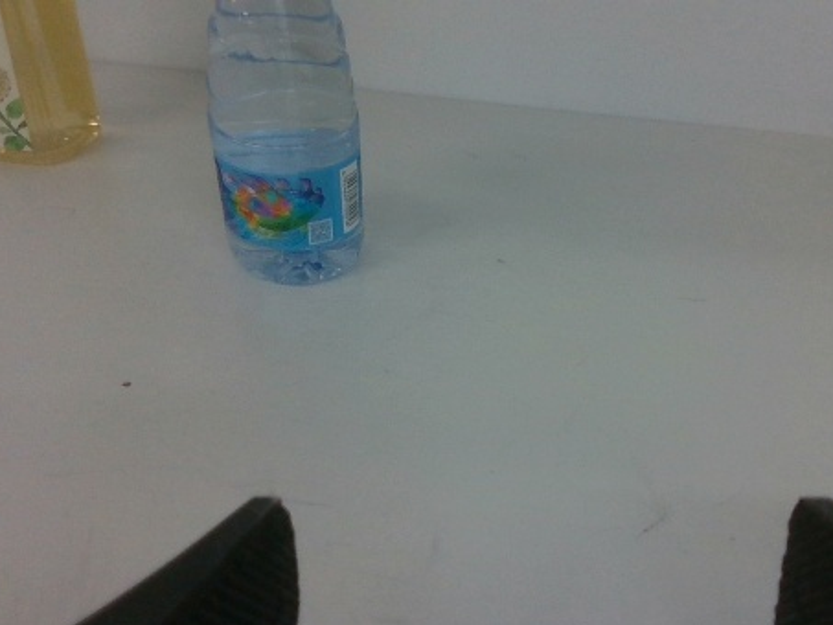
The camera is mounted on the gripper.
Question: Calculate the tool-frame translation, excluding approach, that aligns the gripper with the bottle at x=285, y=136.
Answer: 3.9 inches left and 1.0 inches up in the gripper frame.

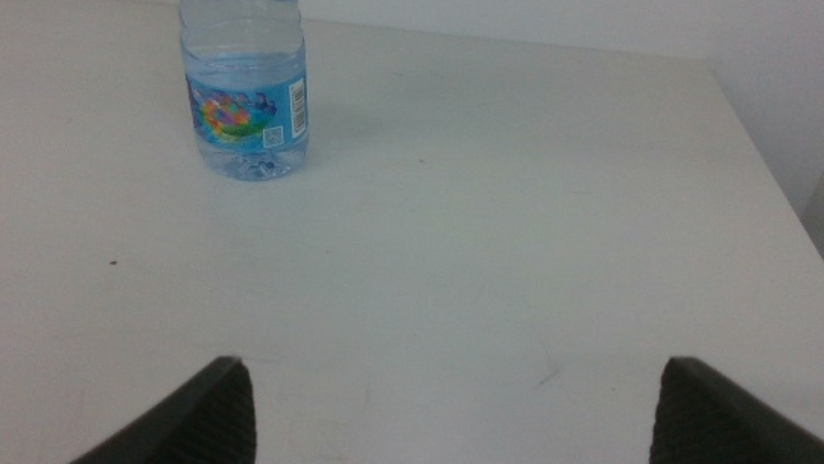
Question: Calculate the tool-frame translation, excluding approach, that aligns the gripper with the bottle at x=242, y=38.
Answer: 4.0 inches left and 1.3 inches up in the gripper frame.

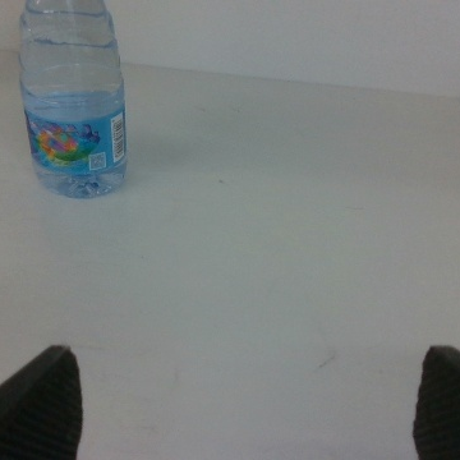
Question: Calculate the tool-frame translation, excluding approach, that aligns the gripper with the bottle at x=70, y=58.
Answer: 3.9 inches left and 1.8 inches up in the gripper frame.

